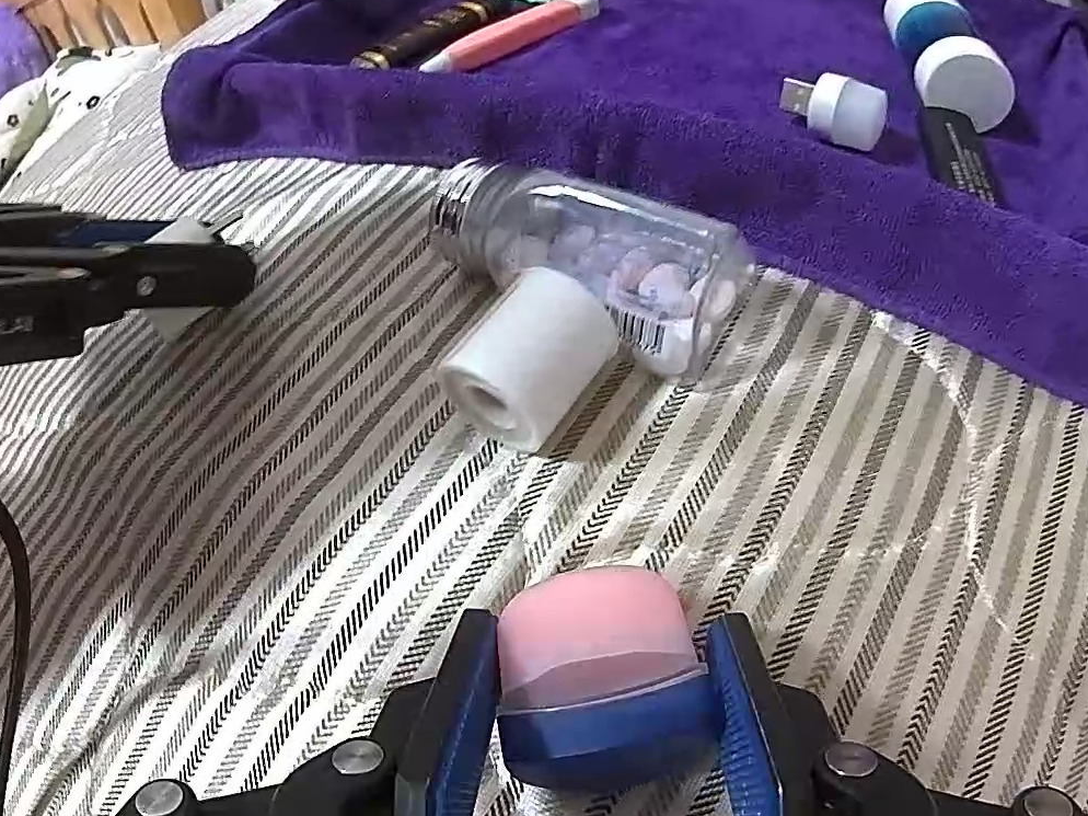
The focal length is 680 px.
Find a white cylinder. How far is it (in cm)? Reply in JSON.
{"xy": [532, 360], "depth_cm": 13.6}
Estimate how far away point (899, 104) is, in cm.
21.1
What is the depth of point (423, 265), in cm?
18.9
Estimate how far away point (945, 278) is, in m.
0.148
